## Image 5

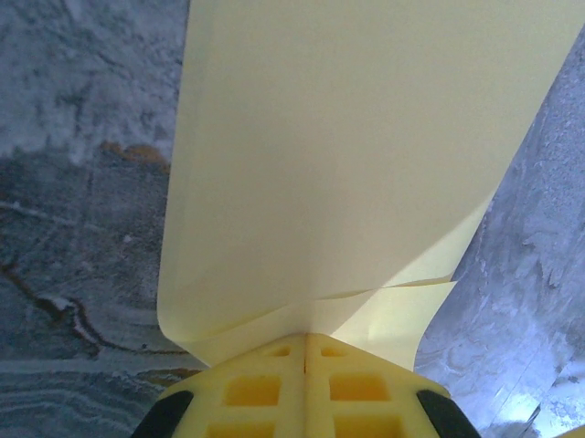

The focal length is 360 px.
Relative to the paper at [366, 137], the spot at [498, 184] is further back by 4.8 centimeters.
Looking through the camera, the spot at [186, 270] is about 6.3 centimeters away.
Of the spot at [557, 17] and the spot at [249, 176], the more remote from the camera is the spot at [557, 17].
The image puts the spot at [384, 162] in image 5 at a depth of 8.2 centimeters.
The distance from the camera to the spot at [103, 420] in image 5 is 6.6 centimeters.
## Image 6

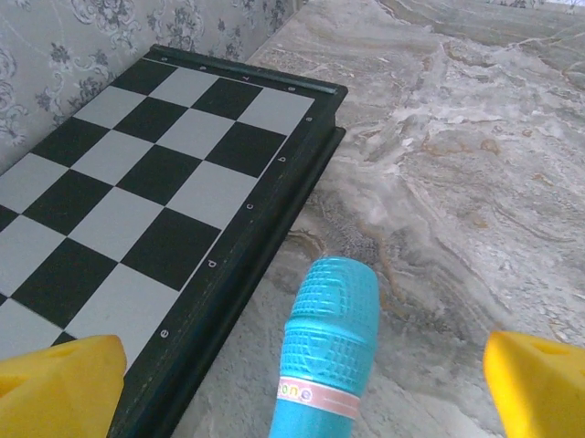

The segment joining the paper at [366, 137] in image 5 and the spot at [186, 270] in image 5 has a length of 4.4 centimeters.
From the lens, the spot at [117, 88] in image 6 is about 27.7 centimeters away.
